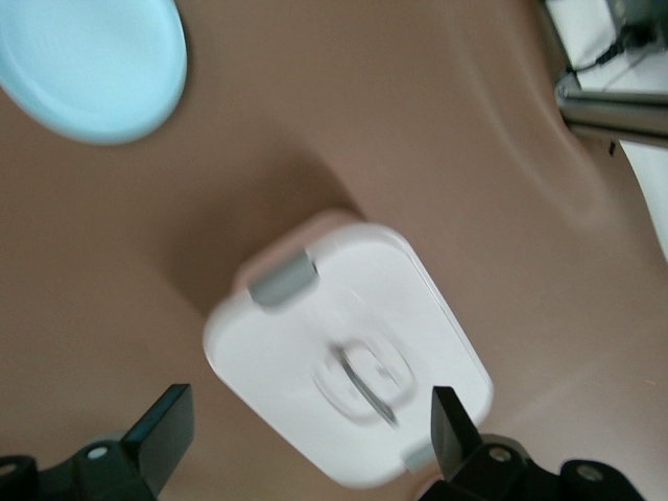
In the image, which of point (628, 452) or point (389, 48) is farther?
point (628, 452)

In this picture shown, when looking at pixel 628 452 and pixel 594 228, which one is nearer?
pixel 594 228

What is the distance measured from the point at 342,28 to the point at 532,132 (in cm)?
28.2

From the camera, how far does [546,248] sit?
61.3 centimetres

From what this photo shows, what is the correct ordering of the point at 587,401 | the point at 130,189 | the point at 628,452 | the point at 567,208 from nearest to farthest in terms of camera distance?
the point at 130,189 < the point at 567,208 < the point at 587,401 < the point at 628,452

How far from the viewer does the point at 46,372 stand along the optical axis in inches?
21.39

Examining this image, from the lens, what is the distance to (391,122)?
0.49 meters

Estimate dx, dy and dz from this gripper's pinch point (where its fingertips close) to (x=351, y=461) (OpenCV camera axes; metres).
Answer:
(0.028, 0.196, 0.338)

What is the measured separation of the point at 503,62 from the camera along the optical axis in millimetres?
489

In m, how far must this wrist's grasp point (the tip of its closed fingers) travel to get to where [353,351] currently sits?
0.27

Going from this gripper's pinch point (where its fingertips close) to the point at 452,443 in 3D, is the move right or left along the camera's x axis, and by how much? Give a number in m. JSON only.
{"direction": "right", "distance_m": 0.045}

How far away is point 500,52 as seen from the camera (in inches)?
19.05

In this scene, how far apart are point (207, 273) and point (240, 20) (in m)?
0.30

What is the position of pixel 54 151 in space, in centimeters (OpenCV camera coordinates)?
(-31.0, -11.3, 44.0)

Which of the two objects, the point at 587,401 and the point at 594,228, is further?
the point at 587,401

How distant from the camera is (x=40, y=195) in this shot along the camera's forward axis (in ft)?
1.49

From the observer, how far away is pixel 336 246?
14.84 inches

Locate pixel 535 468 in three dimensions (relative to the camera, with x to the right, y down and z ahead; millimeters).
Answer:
(53, 57, 106)

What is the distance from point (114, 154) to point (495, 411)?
0.74 metres

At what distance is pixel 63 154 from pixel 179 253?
16.4cm

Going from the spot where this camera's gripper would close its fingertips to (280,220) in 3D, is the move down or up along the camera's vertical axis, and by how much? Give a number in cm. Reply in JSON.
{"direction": "up", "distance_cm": 10.6}

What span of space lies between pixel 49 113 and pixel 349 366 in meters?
0.41

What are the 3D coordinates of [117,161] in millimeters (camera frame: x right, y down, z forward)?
(-249, -106, 456)

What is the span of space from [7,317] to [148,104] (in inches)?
12.98

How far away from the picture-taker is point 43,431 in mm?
579

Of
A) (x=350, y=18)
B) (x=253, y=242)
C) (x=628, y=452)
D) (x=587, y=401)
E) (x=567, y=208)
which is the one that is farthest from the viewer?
(x=628, y=452)

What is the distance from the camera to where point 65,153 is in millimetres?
442
